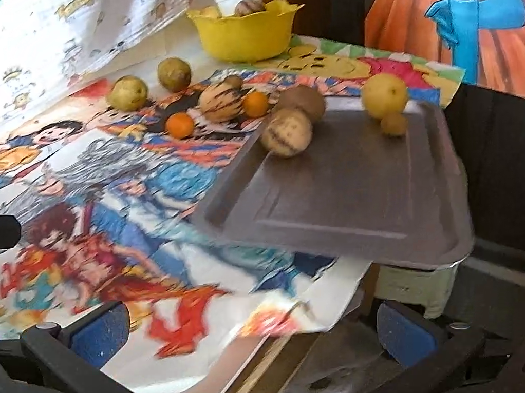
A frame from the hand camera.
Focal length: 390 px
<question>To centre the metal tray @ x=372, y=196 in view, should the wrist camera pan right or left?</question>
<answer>right</answer>
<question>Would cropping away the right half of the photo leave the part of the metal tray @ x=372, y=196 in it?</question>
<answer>no</answer>
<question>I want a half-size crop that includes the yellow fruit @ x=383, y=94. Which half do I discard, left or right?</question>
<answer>left</answer>
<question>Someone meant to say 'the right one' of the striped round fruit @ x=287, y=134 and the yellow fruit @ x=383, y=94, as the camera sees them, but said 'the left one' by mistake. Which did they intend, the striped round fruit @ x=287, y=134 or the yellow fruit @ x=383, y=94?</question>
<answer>the yellow fruit</answer>
